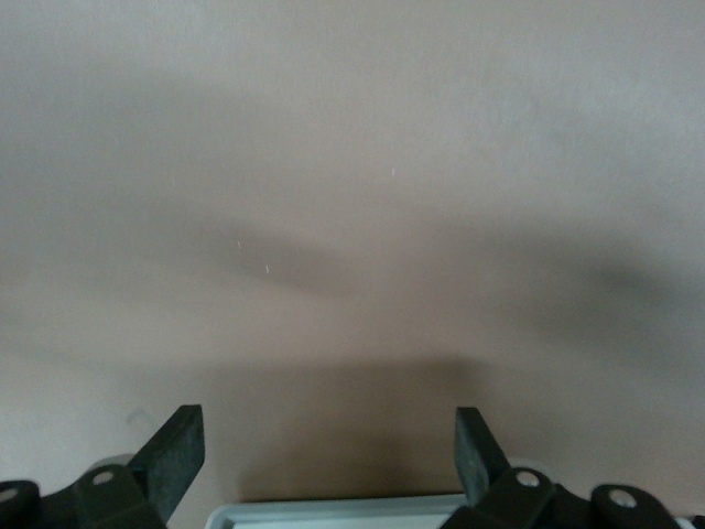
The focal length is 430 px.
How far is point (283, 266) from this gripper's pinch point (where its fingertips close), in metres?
0.157

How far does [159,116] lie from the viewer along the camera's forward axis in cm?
27.1

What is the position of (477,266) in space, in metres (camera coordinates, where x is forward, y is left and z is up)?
(0.299, -0.085, 0.002)

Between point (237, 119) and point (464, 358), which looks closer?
point (237, 119)

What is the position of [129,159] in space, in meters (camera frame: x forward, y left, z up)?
(0.281, 0.150, 0.073)

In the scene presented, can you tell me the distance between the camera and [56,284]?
1.019 ft

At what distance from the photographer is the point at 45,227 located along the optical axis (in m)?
0.297

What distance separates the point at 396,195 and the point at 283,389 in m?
0.174

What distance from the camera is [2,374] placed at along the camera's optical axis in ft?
1.103

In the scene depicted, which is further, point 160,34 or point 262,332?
point 262,332

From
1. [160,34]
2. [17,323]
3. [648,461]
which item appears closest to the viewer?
[160,34]

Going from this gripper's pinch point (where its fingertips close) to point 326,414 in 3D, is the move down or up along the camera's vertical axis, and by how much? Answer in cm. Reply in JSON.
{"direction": "down", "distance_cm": 5.5}

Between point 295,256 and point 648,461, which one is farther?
point 648,461

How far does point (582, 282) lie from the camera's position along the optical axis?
0.301 m

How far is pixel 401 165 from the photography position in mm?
278

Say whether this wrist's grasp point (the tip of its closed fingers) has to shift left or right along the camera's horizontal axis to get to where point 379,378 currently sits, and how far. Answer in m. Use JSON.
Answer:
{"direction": "right", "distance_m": 0.028}

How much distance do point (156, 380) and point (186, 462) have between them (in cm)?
22.5

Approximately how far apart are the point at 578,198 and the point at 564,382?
0.143m

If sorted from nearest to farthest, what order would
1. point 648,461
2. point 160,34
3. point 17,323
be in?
point 160,34
point 17,323
point 648,461

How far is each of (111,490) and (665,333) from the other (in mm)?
357

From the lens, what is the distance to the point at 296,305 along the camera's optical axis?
0.312 meters

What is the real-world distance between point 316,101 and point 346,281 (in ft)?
0.397

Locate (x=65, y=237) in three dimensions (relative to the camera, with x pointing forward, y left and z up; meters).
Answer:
(0.299, 0.205, 0.022)

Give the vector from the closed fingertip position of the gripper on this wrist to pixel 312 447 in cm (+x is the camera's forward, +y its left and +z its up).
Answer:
(18.9, 2.6, -8.6)

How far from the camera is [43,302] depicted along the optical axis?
0.315 m

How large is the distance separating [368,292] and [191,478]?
0.187 metres

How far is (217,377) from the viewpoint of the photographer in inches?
13.10
